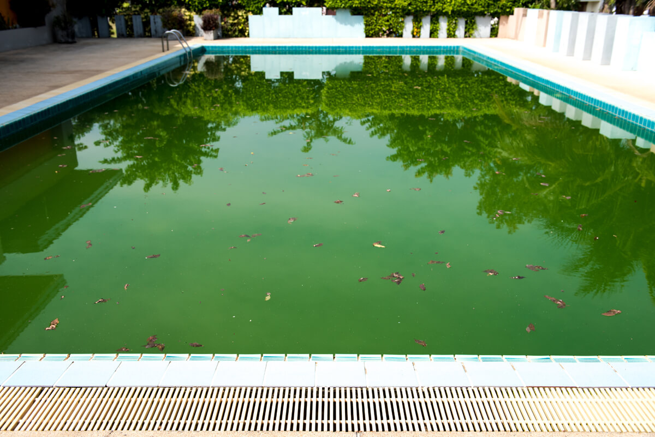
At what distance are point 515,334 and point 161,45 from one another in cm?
1489

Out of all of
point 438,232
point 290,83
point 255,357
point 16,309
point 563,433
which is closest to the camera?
point 563,433

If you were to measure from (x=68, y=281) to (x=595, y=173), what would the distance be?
5108 mm

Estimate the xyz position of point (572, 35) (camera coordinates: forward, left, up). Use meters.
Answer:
(12.36, -5.70, 4.26)

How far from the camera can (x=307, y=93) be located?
965cm

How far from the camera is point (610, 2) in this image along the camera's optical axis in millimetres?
13523

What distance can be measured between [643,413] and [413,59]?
42.2ft

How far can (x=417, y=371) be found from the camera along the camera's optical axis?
2617 mm

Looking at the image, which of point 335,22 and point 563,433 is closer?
point 563,433

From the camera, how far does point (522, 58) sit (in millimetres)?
12266

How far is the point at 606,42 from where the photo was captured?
10.8 metres

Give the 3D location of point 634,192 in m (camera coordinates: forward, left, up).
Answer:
(5.20, -3.00, 0.25)

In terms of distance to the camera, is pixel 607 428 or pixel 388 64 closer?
pixel 607 428

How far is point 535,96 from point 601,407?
790 cm

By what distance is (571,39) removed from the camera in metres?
12.4

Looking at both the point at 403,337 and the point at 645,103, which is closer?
the point at 403,337

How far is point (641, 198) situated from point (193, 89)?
7744 millimetres

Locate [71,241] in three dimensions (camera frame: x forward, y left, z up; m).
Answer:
(4.20, 2.02, -0.19)

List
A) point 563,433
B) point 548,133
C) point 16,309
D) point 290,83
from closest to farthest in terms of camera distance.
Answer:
point 563,433
point 16,309
point 548,133
point 290,83

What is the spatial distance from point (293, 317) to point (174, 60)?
1165cm

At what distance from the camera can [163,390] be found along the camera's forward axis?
2.50 m

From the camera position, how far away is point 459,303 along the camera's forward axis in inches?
133

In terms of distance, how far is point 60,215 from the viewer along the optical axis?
4.67 metres
